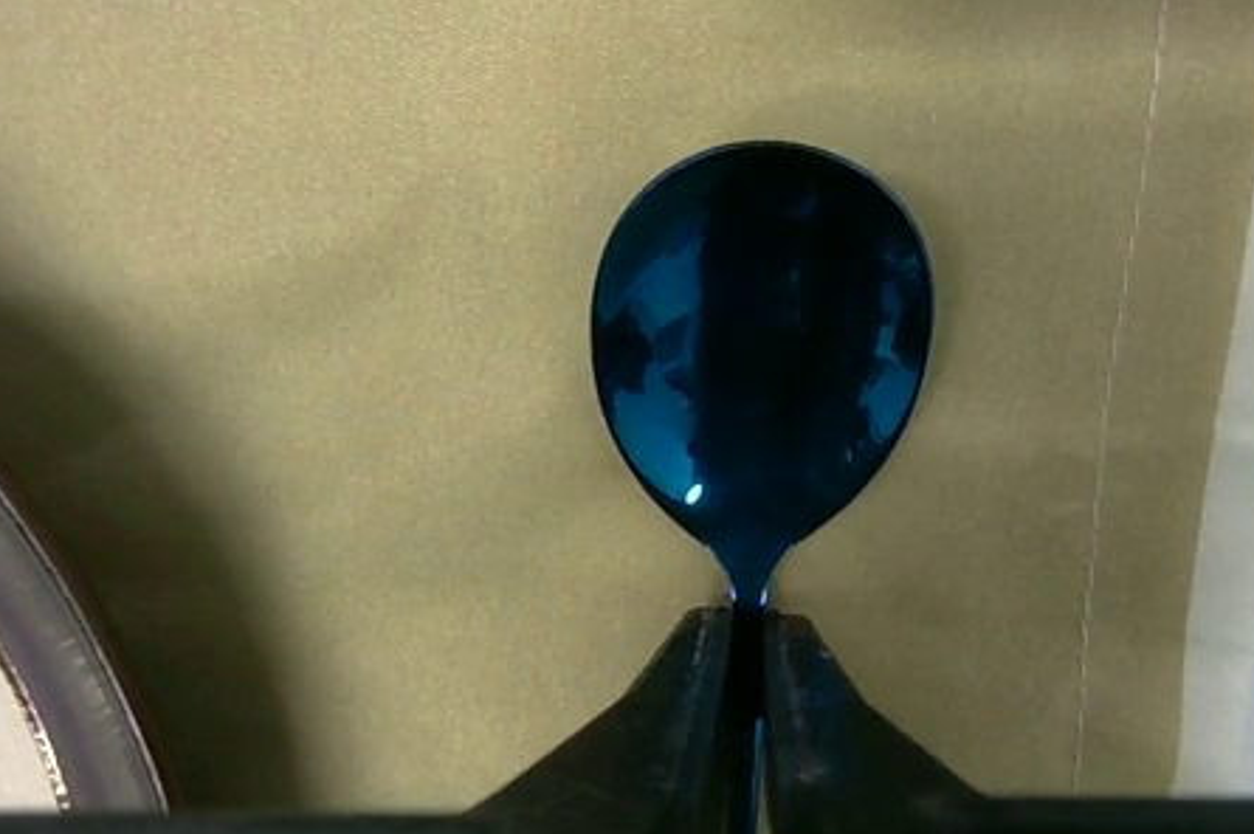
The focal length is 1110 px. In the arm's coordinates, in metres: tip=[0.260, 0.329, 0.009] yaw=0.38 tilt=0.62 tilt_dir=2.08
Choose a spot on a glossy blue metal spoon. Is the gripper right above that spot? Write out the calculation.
Glossy blue metal spoon: pixel (762, 342)
Where the gripper would land: (745, 635)
Error right in the image ≈ 0.003 m
Error up in the image ≈ 0.041 m
Image right, in the arm's axes = (cos(yaw), sin(yaw)) = (cos(0.38), sin(0.38)) = (0.929, 0.371)
Image up, in the arm's axes = (-sin(yaw), cos(yaw)) = (-0.371, 0.929)
Move = error right · image right + error up · image up = 0.003 · (0.929, 0.371) + 0.041 · (-0.371, 0.929) = (-0.012, 0.039) m
Target = tip + move = (0.260, 0.329) + (-0.012, 0.039) = (0.248, 0.368) m
Length of the move = √((-0.012)² + 0.039²) = 0.041 m
Lined up (within 0.02 m)? 0.041 ≥ 0.02, so no
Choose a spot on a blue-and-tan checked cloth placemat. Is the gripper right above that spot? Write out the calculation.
Blue-and-tan checked cloth placemat: pixel (277, 147)
Where the gripper would land: (745, 635)
Error right in the image ≈ -0.059 m
Error up in the image ≈ 0.065 m
Image right, in the arm's axes = (cos(yaw), sin(yaw)) = (cos(0.38), sin(0.38)) = (0.929, 0.371)
Image up, in the arm's axes = (-sin(yaw), cos(yaw)) = (-0.371, 0.929)
Move = error right · image right + error up · image up = -0.059 · (0.929, 0.371) + 0.065 · (-0.371, 0.929) = (-0.079, 0.038) m
Target = tip + move = (0.260, 0.329) + (-0.079, 0.038) = (0.181, 0.367) m
Length of the move = √((-0.079)² + 0.038²) = 0.088 m
Lined up (within 0.02 m)? 0.088 ≥ 0.02, so no
